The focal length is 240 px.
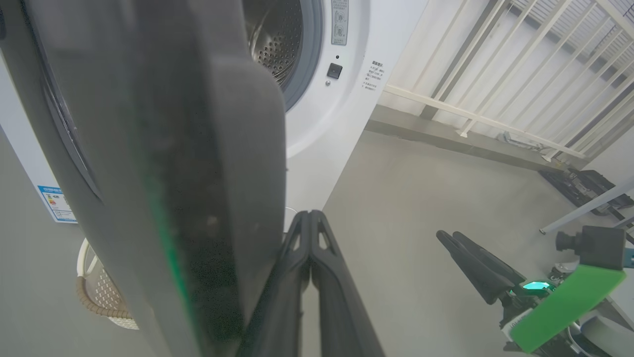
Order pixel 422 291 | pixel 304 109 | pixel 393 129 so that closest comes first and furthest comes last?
1. pixel 304 109
2. pixel 422 291
3. pixel 393 129

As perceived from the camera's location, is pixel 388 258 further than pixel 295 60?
Yes

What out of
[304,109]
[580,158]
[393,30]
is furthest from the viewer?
[580,158]

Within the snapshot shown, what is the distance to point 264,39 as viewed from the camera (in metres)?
0.373

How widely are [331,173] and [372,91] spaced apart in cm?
18.6

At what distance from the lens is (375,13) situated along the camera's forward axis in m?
0.347

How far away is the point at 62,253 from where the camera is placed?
0.469 meters

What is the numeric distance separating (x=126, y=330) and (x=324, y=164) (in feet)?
1.523

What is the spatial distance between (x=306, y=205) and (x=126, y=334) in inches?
16.00

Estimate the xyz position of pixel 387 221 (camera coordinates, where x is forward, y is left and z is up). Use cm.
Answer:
(86.3, -25.0, -16.9)

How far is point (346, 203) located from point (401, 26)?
60.1 centimetres

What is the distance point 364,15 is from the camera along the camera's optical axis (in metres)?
0.345

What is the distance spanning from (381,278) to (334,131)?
0.454 m

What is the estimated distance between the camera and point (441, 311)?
663mm

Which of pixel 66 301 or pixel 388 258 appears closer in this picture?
pixel 66 301

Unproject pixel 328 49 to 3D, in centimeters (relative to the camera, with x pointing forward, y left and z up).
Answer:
(37.3, -2.0, 18.8)

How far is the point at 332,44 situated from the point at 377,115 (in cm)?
107.7

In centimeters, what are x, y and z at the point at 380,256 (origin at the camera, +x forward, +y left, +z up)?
(73.6, -19.1, -24.8)

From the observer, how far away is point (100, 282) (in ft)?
1.304

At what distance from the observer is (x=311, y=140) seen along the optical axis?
1.528 feet

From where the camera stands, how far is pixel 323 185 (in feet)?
1.791

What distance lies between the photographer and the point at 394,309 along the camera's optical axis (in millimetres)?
627

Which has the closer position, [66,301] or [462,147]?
[66,301]
